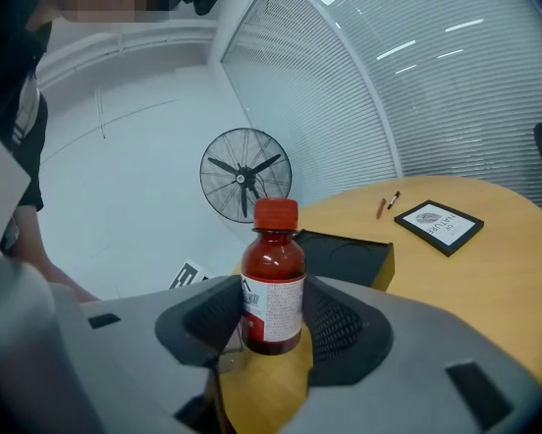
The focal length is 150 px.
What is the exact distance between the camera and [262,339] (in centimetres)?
9.6

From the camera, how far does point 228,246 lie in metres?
1.488

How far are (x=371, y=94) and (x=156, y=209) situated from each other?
174.6cm

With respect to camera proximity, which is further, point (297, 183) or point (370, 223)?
point (297, 183)

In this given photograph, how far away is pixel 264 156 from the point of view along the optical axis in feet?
3.548

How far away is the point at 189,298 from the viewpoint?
2.72 inches

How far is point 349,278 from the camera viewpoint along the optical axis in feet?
0.721

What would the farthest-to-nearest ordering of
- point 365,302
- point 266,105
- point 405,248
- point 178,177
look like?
point 178,177, point 266,105, point 405,248, point 365,302

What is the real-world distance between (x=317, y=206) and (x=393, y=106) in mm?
663

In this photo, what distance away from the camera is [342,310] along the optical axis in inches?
2.66

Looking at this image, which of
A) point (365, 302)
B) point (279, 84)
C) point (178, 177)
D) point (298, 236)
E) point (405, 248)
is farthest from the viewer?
point (178, 177)

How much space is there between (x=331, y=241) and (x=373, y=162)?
2.321 feet

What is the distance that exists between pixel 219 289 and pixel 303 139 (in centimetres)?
114.6

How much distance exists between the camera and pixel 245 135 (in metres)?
1.011

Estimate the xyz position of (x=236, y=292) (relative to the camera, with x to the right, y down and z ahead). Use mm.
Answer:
(-25, 54, 99)

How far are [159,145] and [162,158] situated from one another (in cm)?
13.2

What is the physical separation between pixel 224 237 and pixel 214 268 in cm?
33.1

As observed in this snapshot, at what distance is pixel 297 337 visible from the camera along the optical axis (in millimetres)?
104

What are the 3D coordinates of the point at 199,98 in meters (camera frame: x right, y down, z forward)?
(-0.773, -1.254, 1.224)

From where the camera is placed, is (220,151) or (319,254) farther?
(220,151)

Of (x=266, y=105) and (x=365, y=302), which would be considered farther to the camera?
(x=266, y=105)

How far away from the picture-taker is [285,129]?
107.5cm

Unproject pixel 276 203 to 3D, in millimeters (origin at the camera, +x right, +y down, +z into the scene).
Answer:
(4, -9, 103)
